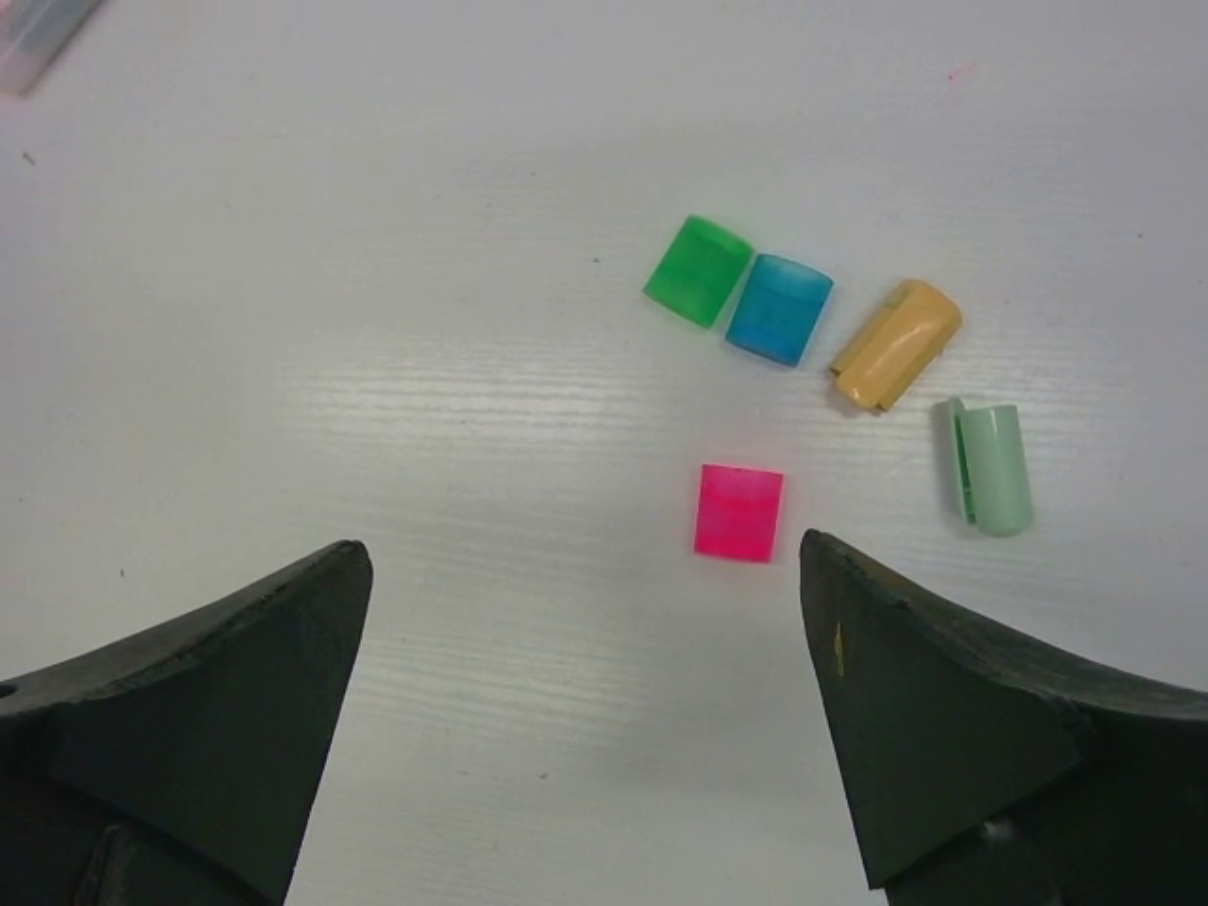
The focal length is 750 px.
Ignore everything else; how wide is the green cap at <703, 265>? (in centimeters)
Around 2.5cm.

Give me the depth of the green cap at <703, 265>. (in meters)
Around 0.248m.

